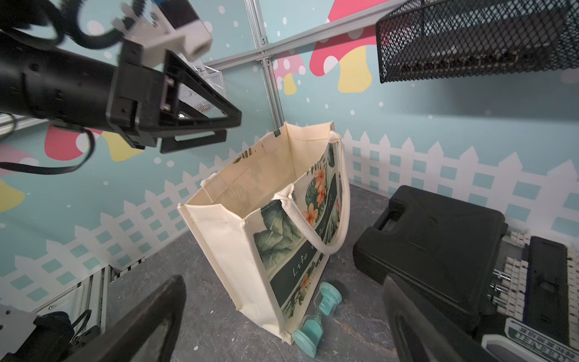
<question>Tell me how far it is between the spot at pixel [163, 343] and the spot at pixel [80, 247]. I need it in inches.</question>
<answer>28.9</answer>
<question>In the actual world, the spot at pixel [108, 220] is how far from the spot at pixel [302, 200] in inches?</question>
<answer>24.8</answer>
<question>How distant is the spot at pixel [191, 127] from the spot at pixel [251, 186] in inches?</question>
<answer>9.2</answer>
